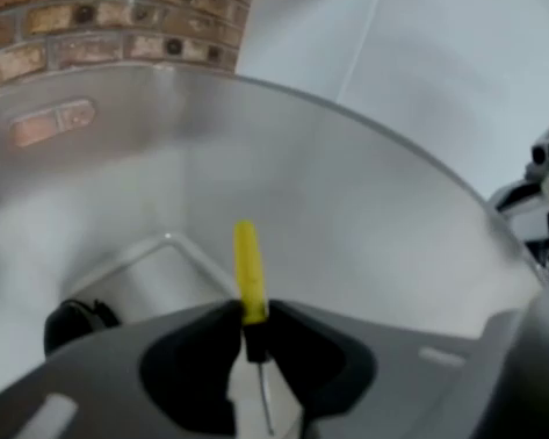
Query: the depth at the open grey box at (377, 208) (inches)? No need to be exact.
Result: The camera sees the open grey box at (377, 208) at a depth of 4 in.
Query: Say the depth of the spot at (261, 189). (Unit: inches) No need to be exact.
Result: From the lens, the spot at (261, 189) is about 5 in away.
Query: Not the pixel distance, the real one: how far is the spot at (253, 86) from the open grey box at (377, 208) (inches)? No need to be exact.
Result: The spot at (253, 86) and the open grey box at (377, 208) sit about 4 in from each other.
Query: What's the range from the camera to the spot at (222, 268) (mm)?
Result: The distance from the camera to the spot at (222, 268) is 227 mm.
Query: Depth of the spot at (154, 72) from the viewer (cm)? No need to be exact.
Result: The camera is separated from the spot at (154, 72) by 11 cm.
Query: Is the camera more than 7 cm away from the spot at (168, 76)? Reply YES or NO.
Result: YES
